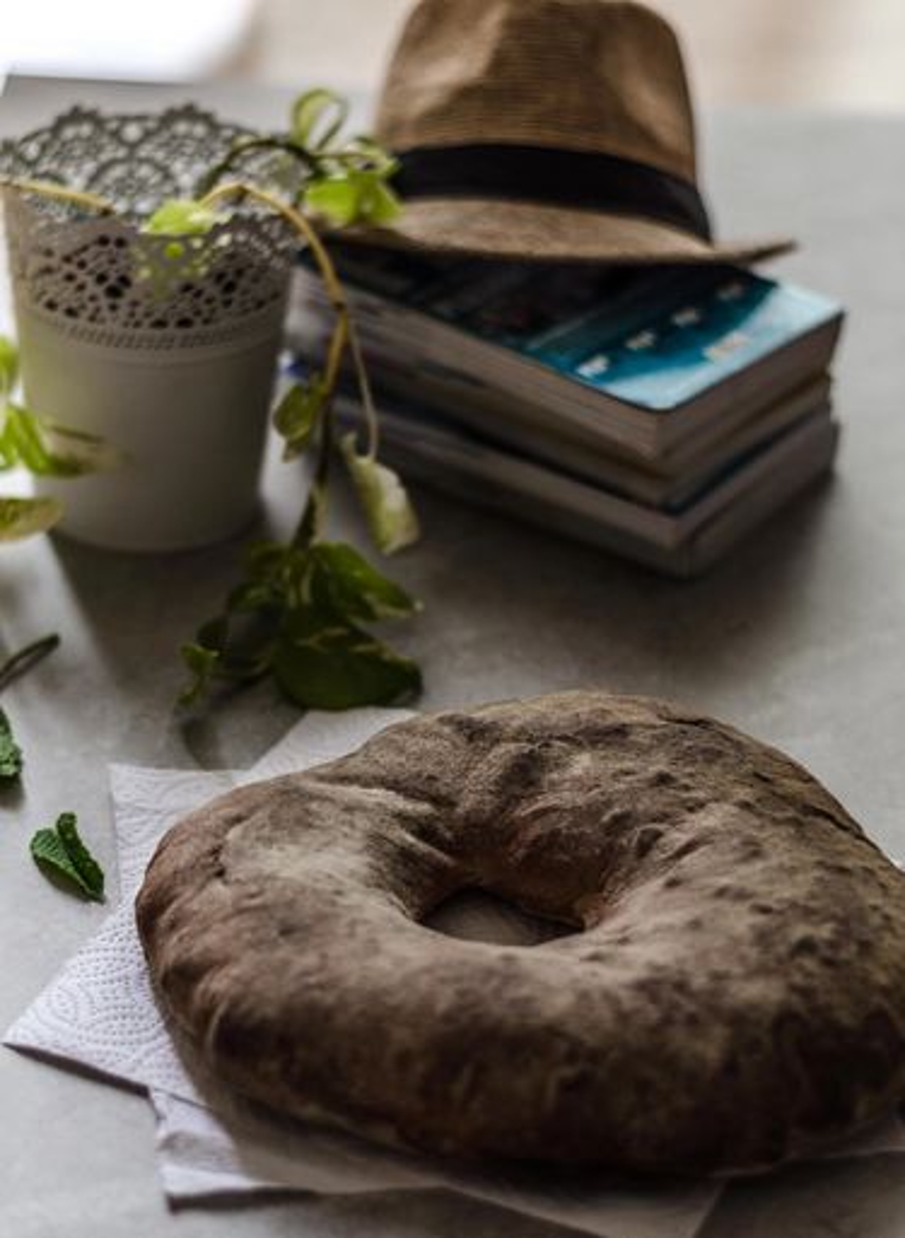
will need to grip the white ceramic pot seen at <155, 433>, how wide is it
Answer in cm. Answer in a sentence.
The white ceramic pot seen at <155, 433> has a width of 12.2 cm.
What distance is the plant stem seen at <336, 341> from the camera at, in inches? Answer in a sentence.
Looking through the camera, the plant stem seen at <336, 341> is about 56.6 in away.
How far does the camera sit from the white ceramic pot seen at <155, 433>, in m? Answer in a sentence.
The camera sees the white ceramic pot seen at <155, 433> at a depth of 1.464 m.
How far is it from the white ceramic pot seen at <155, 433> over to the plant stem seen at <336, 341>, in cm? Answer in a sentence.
From the white ceramic pot seen at <155, 433> to the plant stem seen at <336, 341> it is 9.0 cm.
